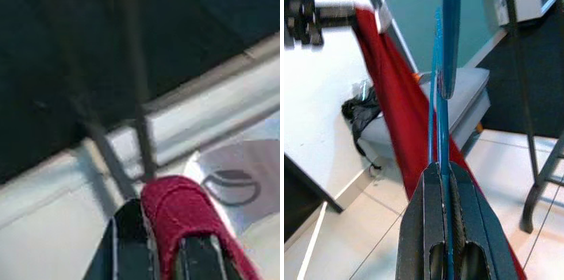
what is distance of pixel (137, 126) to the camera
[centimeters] 54.2 cm
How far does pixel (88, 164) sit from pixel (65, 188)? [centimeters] 6.7 cm
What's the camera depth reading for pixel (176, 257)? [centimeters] 8.3 cm
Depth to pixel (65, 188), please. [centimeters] 103.4 cm
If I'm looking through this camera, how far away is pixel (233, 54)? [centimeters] 115.4 cm
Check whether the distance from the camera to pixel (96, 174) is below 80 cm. no
